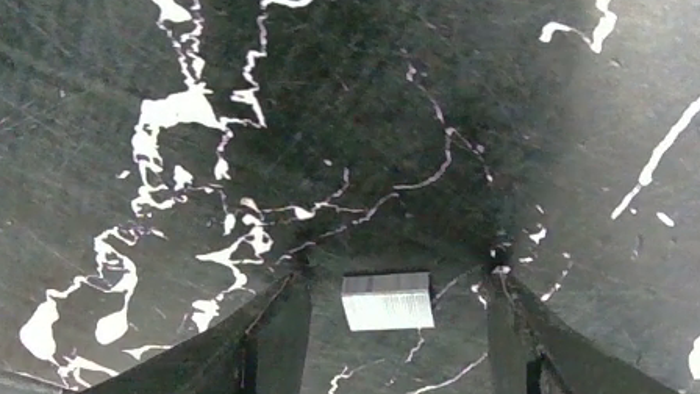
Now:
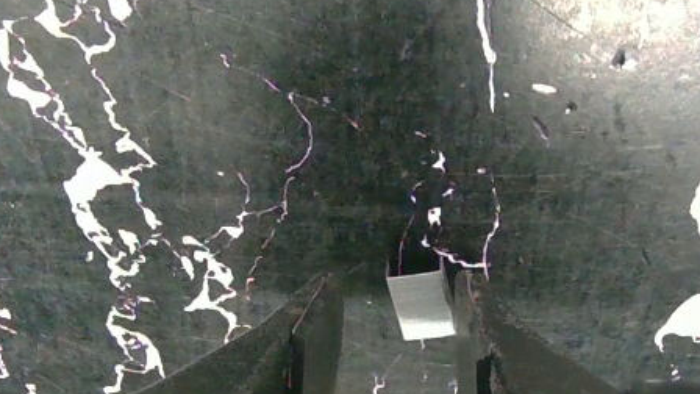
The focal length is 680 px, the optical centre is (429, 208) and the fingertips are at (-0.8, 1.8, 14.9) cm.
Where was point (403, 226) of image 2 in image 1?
[466, 269]
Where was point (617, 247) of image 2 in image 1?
[623, 346]
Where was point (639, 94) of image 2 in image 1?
out of view
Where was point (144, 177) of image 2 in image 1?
[242, 132]
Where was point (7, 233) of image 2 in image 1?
[34, 116]
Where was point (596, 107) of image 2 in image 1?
[690, 247]
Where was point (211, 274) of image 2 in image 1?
[249, 238]
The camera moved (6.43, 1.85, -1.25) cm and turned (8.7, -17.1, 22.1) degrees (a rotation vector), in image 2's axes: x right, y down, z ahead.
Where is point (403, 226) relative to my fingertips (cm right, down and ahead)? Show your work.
In image 1: (466, 269)
Lens distortion: small
Corrected for the turn = (466, 269) rotated by (-8.7, 17.1, -22.1) degrees = (722, 320)
Shift in x = 722 - 403 = 319 px
Pixels from centre = 722 - 429 = 293 px
Depth = (focal length * move right - pixels from centre * move ahead) / shift = (680 * 6.43 - 293 * (-1.25)) / 319 = (4372.4 - (-366.25)) / 319 = 4738.65 / 319 = 14.9 cm
Right of the camera = (x - centre x) * depth / focal length = (403 - 429) * 14.9 / 680 = -0.6 cm
Down from the camera = (y - centre y) * depth / focal length = (226 - 208) * 14.9 / 680 = 0.4 cm
From the fingertips = (right, down, depth) - fingertips = (-0.6, 0.4, 14.9) - (-0.8, 1.8, 14.9) = (0.2, -1.4, 0.0) cm
Would the fingertips close on that exact spot? maybe
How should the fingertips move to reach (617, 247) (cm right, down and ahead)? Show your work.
In image 1: (623, 346)
Lens distortion: small
Corrected for the turn = (623, 346) rotated by (-8.7, 17.1, -22.1) degrees = (950, 342)
Shift in x = 950 - 617 = 333 px
Pixels from centre = 950 - 429 = 521 px
Depth = (focal length * move right - pixels from centre * move ahead) / shift = (680 * 6.43 - 521 * (-1.25)) / 333 = (4372.4 - (-651.25)) / 333 = 5023.65 / 333 = 15.1 cm
Right of the camera = (x - centre x) * depth / focal length = (617 - 429) * 15.1 / 680 = 4.2 cm
Down from the camera = (y - centre y) * depth / focal length = (247 - 208) * 15.1 / 680 = 0.9 cm
From the fingertips = (right, down, depth) - fingertips = (4.2, 0.9, 15.1) - (-0.8, 1.8, 14.9) = (5.0, -0.9, 0.2) cm
Would the fingertips close on that exact spot? maybe
